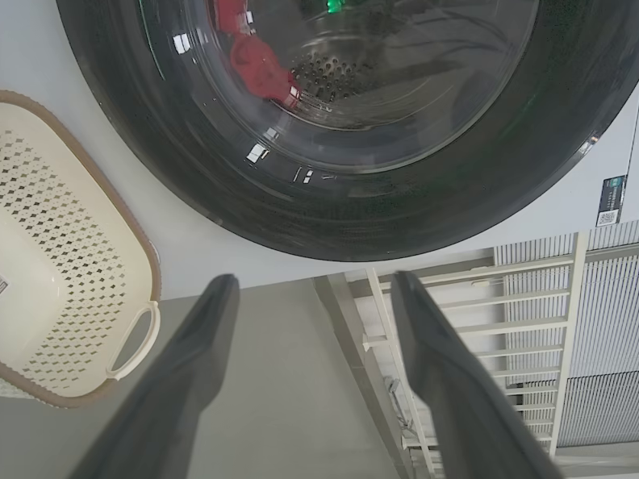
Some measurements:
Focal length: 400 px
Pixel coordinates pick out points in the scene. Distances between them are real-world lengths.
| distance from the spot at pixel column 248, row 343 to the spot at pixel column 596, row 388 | 2496 mm |
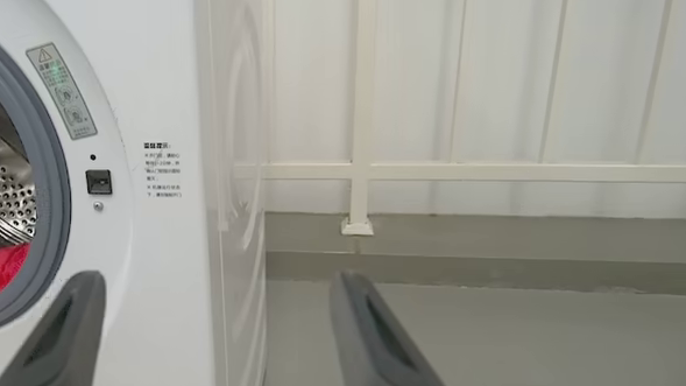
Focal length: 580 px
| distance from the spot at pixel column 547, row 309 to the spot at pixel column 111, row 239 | 1036 mm |
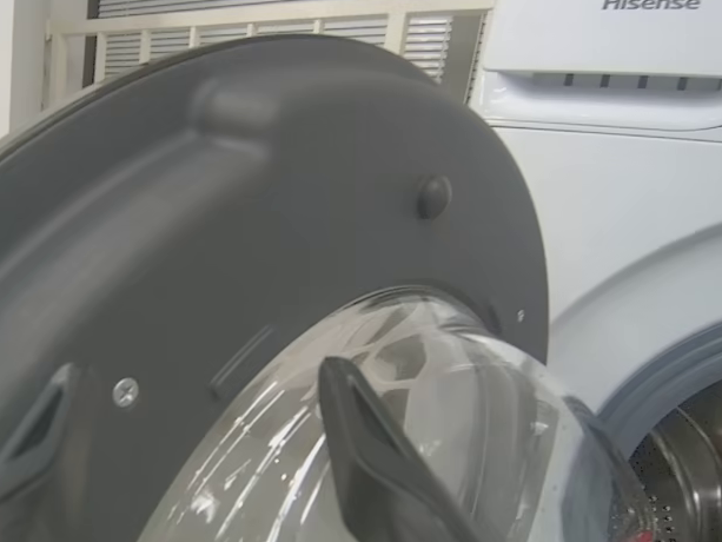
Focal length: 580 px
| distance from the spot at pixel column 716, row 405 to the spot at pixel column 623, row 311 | 404 mm |
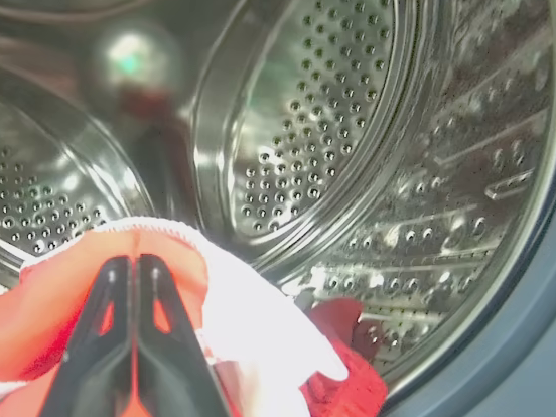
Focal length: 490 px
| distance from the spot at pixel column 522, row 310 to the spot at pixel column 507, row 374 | 21 mm |
